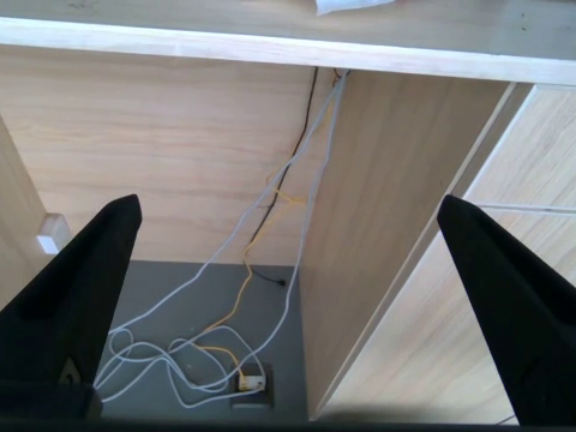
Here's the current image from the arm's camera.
**Which of the two, the point at (399,277) or the point at (244,118), is further from the camera?**
point at (244,118)

**From the camera, how far is the point at (486,408) (cm)? Number only.**
88.5

**depth from camera for the point at (365,160)
[cm] Number only.**
71.4

**Farther one, the point at (371,132) or the point at (294,138)?**
point at (294,138)

**How far off is the point at (227,371) from whoever took this picture (cm)? Number only.**
113.4

**What is the Euclidean distance between the point at (365,160) and the point at (371,132) (cm)? Number only.**
4.9

